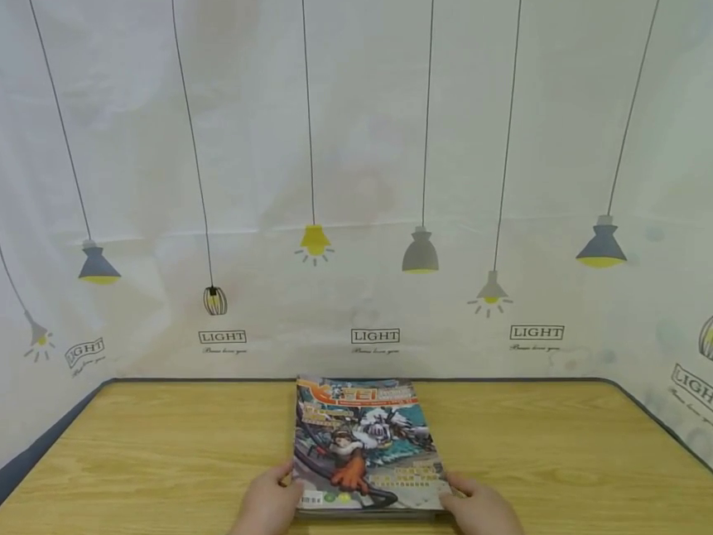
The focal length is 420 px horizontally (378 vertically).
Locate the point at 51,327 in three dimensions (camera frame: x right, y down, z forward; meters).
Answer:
(-0.520, 0.115, 0.642)

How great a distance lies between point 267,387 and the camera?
0.791m

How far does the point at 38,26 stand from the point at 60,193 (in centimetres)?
27.1

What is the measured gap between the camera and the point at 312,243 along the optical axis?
0.726m

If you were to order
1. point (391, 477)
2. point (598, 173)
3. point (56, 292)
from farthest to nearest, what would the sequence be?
1. point (598, 173)
2. point (56, 292)
3. point (391, 477)

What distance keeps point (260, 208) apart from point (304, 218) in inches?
3.07

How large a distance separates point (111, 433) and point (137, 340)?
0.191 metres

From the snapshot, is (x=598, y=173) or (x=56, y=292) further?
(x=598, y=173)

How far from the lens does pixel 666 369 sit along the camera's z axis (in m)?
0.711

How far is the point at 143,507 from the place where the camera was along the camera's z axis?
534 millimetres

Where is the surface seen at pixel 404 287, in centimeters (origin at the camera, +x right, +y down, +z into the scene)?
(8.4, 4.0, 77.4)

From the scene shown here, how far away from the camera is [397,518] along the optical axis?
1.778ft

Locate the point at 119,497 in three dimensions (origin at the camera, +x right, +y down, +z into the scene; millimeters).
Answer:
(-335, 363, 546)

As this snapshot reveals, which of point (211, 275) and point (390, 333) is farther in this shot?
point (390, 333)

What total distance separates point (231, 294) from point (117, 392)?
1.071 feet

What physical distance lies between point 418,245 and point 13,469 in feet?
2.470

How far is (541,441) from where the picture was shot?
686 mm

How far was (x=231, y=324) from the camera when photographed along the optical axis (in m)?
0.767

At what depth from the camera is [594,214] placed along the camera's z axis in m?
0.751

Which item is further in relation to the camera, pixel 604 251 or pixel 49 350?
pixel 604 251

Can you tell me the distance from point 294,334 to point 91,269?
1.294 feet

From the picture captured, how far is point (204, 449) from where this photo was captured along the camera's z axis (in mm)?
637

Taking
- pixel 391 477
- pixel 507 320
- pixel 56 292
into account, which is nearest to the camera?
pixel 391 477
